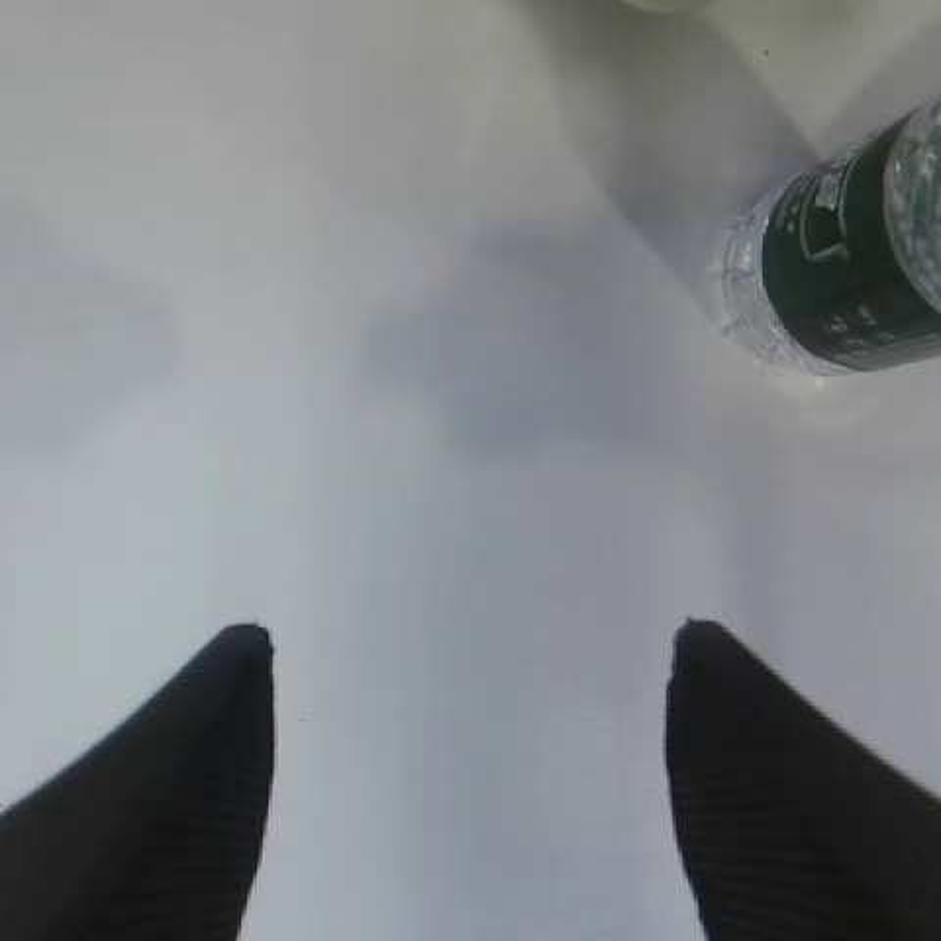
the bottle seen at (928, 226) in-plane end effector correction (m; positive means right and down) ... (0.09, -0.04)
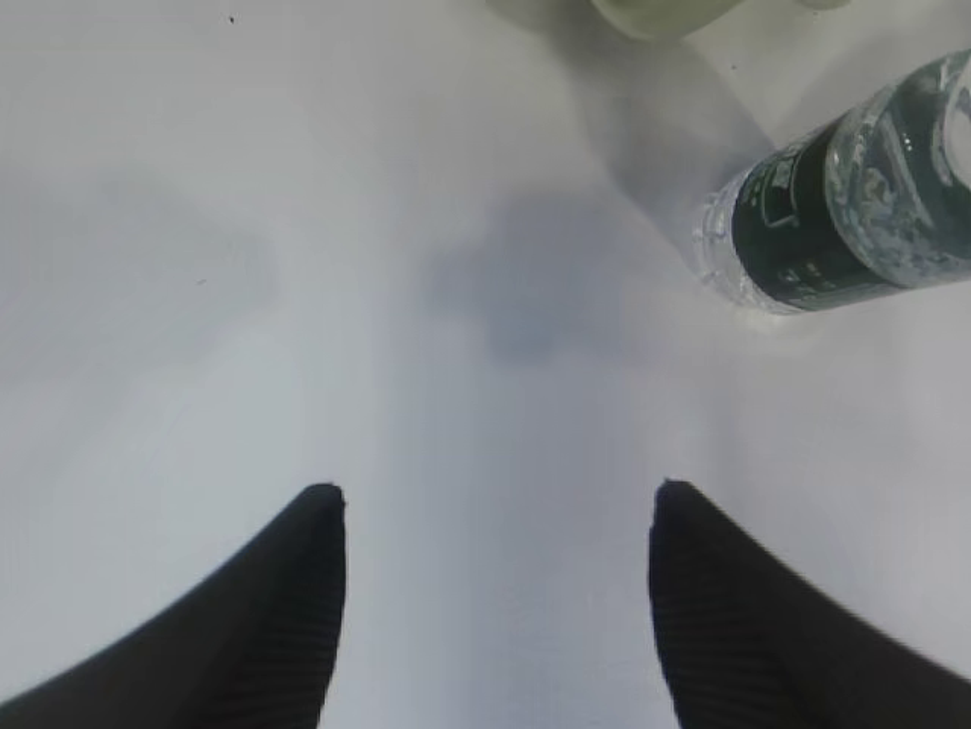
the bottle seen at (850, 199) in-plane end effector correction (m; use signs: + is right and down) ... (0.09, -0.04)
